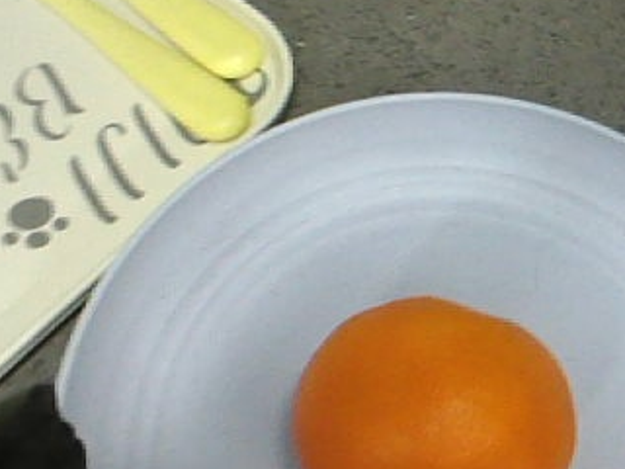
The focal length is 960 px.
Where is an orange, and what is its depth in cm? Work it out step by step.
Position in the image: (436, 426)
Edge pixels: (293, 423), (575, 423)
Apparent size = 575 − 293 = 282 px
True size ≈ 7.1 cm
Depth = focal length × true size / apparent size = 960 × 7.1 / 282 = 24.2 cm
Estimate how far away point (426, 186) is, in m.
0.321
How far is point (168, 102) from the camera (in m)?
0.335
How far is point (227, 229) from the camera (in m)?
0.301
